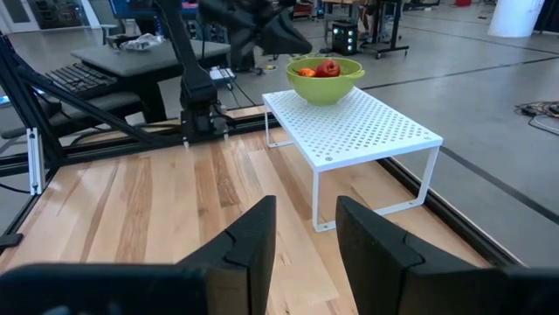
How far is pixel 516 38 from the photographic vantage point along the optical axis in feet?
17.609

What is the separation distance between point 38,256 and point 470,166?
254.6 centimetres

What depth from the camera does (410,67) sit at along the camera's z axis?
4.393 m

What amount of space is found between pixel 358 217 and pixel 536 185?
2592 millimetres

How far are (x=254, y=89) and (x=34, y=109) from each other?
292.1 centimetres

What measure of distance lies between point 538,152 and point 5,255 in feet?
10.409

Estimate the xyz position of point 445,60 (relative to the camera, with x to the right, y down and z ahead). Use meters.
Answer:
(2.702, -1.602, 4.636)

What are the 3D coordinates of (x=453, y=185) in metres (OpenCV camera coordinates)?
(1.231, 0.194, 2.008)

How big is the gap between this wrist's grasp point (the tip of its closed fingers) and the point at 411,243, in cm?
4.7

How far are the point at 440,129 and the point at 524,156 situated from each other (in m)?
0.664

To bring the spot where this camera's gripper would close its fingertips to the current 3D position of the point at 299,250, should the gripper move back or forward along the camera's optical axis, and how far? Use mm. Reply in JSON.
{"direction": "forward", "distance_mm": 334}

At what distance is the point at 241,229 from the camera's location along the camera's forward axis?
0.243 feet

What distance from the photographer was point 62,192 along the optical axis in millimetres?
596

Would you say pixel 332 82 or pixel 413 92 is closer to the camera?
pixel 332 82

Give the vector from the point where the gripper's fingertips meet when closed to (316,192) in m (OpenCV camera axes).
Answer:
(0.043, 0.035, 0.324)

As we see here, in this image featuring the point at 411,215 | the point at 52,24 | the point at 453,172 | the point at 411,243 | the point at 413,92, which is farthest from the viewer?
the point at 52,24

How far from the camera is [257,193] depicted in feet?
1.864

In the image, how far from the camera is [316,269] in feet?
1.356

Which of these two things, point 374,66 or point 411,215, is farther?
point 374,66

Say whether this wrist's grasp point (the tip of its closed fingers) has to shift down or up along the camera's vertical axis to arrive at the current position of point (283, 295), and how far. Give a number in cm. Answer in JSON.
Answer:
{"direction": "down", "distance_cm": 16.8}

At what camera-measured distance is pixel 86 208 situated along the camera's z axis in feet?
1.811

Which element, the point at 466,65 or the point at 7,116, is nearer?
the point at 7,116

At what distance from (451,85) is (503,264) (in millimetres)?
3960

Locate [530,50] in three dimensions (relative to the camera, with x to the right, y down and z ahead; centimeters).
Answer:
(434.7, -187.5, 489.2)

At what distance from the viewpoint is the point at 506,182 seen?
2008mm

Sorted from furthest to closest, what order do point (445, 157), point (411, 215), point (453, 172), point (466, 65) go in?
point (466, 65) → point (445, 157) → point (453, 172) → point (411, 215)

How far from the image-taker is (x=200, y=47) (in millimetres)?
1023
